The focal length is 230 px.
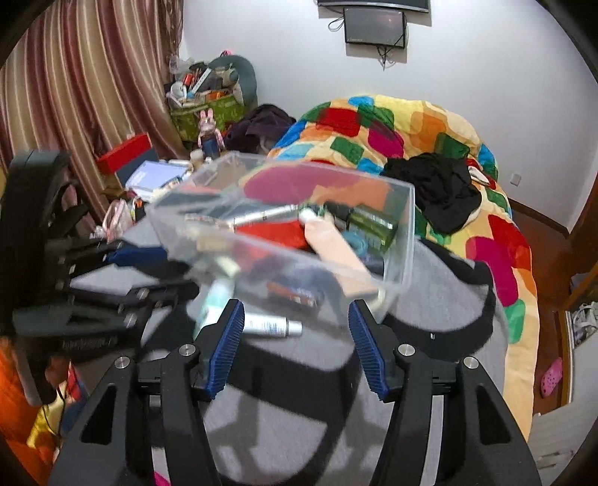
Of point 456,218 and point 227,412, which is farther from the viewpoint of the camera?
point 456,218

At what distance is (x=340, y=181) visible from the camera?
0.883 ft

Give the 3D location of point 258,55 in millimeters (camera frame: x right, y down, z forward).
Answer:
(-282, -1517, 1327)

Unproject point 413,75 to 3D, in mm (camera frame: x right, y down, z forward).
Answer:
(793, -1146, 1053)

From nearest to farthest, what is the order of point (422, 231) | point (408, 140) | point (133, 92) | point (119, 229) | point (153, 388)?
point (153, 388) < point (422, 231) < point (119, 229) < point (408, 140) < point (133, 92)

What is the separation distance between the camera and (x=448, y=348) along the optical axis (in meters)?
0.16

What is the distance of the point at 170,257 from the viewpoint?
259mm

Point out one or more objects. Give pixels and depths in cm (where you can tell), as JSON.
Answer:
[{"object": "white tube", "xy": [271, 325], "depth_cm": 17.8}, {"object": "curtain", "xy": [75, 94]}, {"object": "bright patchwork quilt", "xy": [411, 131], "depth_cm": 66.3}]

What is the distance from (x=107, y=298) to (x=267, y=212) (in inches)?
8.90

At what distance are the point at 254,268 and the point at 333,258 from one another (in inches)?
2.87

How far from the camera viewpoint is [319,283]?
6.50 inches

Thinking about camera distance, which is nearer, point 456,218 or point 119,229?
point 456,218

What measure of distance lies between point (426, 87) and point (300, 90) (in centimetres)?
93.3

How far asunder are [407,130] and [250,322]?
0.81m

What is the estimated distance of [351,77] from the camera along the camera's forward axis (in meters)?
1.25

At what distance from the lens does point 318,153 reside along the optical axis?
627 mm

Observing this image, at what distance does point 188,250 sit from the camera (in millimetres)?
224

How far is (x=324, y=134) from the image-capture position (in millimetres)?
696
